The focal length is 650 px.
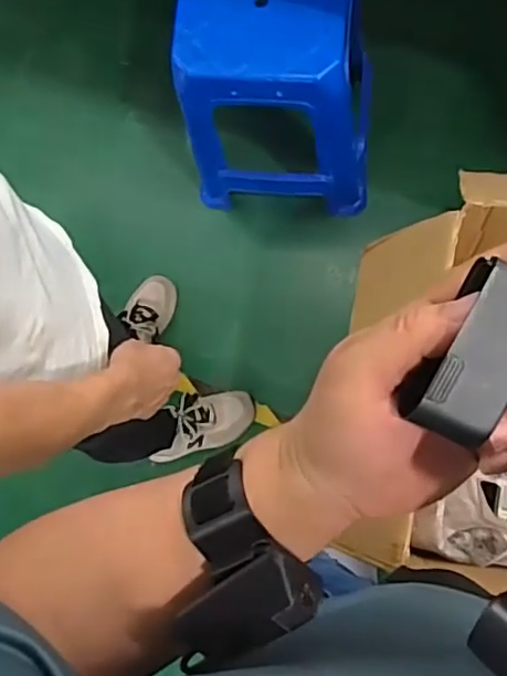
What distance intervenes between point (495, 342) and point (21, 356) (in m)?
0.432

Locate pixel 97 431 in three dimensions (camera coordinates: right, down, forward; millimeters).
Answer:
(-132, 82, 573)

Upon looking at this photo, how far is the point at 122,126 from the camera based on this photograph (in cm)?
170.9

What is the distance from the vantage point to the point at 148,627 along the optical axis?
33.4cm

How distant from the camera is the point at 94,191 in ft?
5.333

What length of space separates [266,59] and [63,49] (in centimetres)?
89.7

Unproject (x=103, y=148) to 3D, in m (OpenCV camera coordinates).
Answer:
(-0.365, -0.464, 1.677)

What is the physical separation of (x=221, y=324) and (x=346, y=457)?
129.1 cm

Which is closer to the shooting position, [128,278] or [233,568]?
[233,568]

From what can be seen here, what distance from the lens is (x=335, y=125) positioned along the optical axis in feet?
4.089

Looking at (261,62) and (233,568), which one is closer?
(233,568)

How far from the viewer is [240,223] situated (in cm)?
155.2

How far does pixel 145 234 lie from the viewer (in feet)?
5.170

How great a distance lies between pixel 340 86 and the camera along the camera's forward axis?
115.9cm

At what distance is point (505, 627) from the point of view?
230 mm

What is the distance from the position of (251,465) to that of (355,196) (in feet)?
4.167

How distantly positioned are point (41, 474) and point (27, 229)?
0.987 metres

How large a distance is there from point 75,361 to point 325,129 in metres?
0.790

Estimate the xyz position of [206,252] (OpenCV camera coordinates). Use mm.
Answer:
(-105, -196, 1558)

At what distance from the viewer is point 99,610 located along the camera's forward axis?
0.330m

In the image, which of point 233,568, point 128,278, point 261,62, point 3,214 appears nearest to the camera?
point 233,568

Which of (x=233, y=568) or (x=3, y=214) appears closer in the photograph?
(x=233, y=568)

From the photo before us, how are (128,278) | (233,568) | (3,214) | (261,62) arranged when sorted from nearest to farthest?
(233,568) → (3,214) → (261,62) → (128,278)
